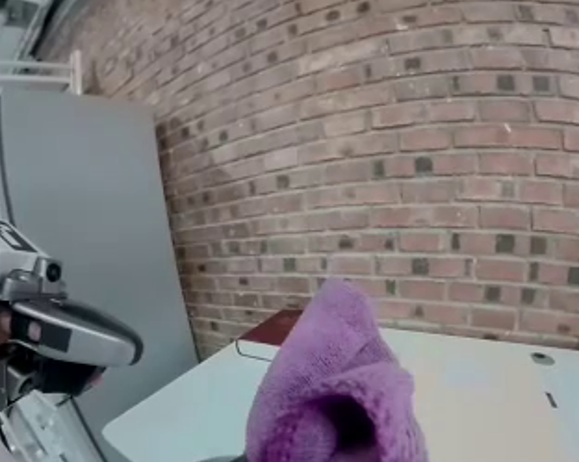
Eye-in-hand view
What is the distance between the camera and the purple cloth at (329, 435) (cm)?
6.9
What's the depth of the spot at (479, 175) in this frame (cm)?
59.5
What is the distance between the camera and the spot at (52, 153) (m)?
0.638
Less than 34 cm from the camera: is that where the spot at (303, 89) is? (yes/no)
No
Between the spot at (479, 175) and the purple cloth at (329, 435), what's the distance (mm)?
698
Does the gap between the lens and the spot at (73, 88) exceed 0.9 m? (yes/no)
Yes
